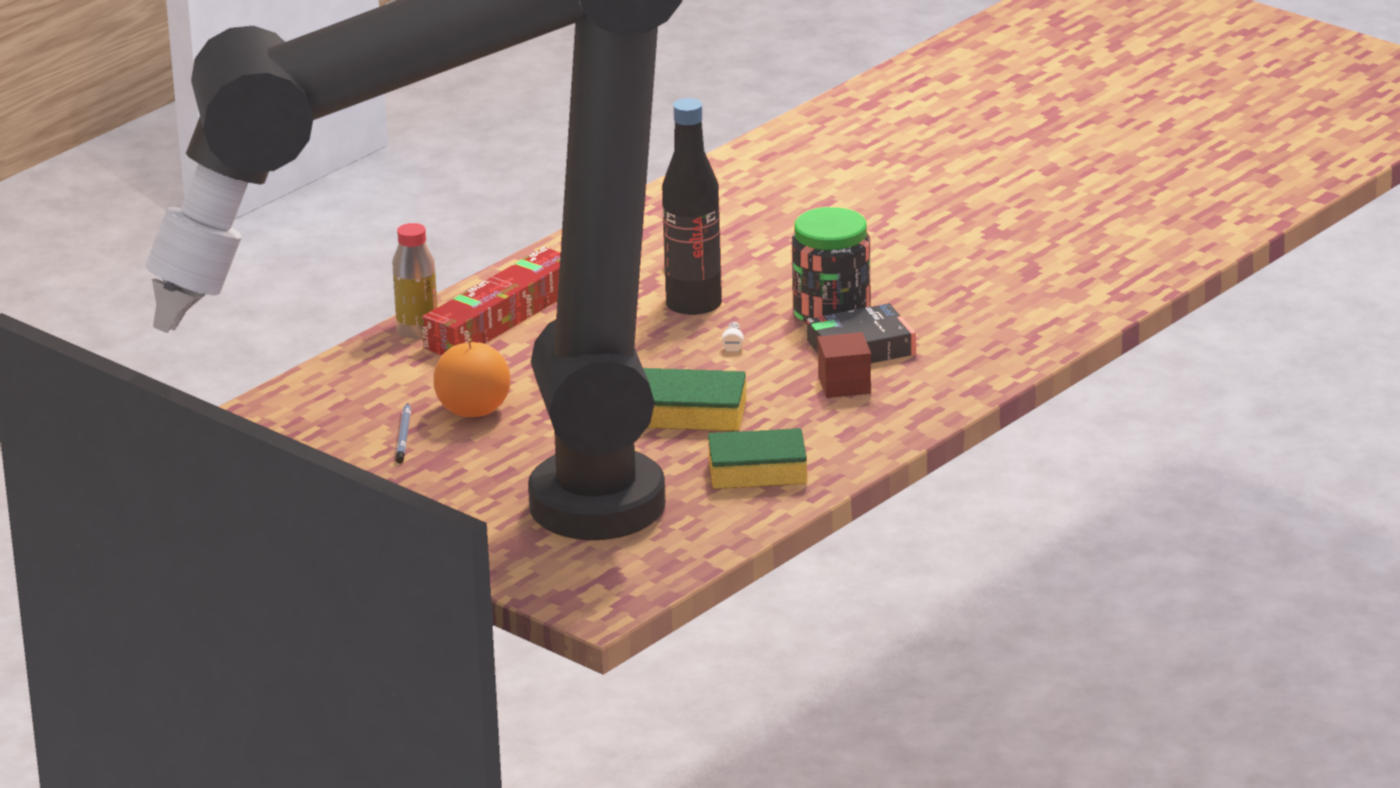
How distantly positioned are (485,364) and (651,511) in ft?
0.927

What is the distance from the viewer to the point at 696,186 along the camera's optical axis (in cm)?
477.9

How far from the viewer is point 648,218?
16.570ft

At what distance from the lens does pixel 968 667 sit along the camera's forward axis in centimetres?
584.3

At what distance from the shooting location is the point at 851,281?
4.783 m

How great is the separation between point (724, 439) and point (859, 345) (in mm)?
214

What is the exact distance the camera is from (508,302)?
481.2 cm

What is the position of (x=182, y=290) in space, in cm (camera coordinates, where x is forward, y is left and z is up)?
(428.4, 48.3, 9.7)

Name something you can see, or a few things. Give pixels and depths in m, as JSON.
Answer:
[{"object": "bolt", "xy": [732, 338], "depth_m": 4.761}, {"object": "bottle", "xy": [413, 279], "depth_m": 4.783}]

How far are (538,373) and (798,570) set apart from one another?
1.683 m

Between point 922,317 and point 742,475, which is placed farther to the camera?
point 922,317

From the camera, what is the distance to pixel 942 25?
7603 mm

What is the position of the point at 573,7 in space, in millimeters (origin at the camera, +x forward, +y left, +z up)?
(4205, 116, 354)

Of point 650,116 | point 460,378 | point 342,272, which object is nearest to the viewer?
point 650,116

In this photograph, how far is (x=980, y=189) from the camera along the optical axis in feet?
16.705

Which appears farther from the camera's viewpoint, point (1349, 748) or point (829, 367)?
point (1349, 748)

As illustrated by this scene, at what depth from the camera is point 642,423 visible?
4.395 metres

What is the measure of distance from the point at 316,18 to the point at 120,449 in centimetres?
274.8
